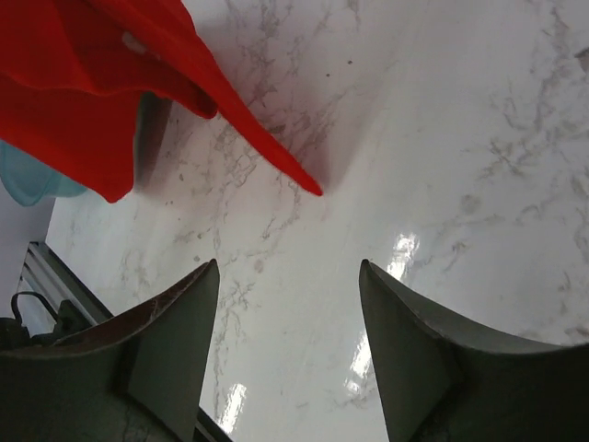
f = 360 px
Of the spot at pixel (215, 412) and the spot at pixel (206, 22), the lower depth value goes to the spot at pixel (215, 412).
From where the picture was taken, the spot at pixel (395, 119) is about 282mm away.
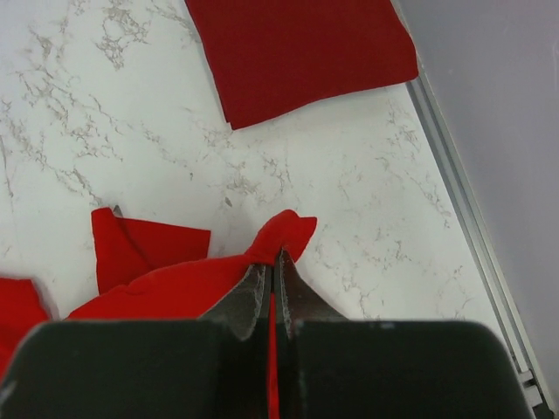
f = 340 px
Of the spot at pixel (244, 186) and the spot at pixel (44, 401), the lower depth value goes to the spot at pixel (44, 401).
From where the picture was taken, the spot at pixel (50, 41) is about 432mm away.
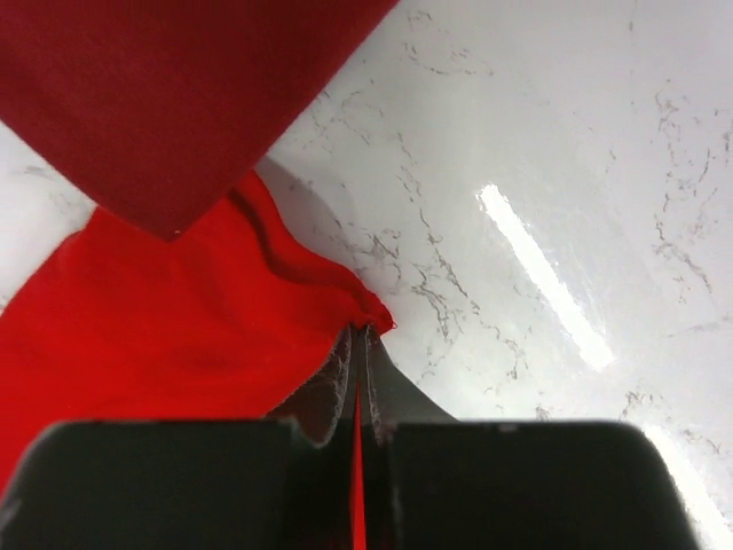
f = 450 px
From where the picture was taken, the spot at pixel (630, 407) is about 157mm away.
